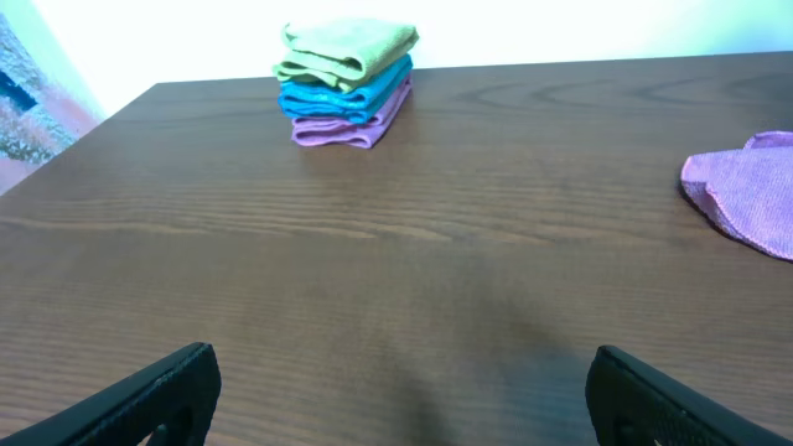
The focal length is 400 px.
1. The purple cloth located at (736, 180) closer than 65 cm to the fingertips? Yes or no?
Yes.
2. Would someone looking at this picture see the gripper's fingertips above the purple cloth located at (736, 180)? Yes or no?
No.
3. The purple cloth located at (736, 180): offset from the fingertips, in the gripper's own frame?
26.3 cm right, then 3.4 cm down, then 22.3 cm forward.
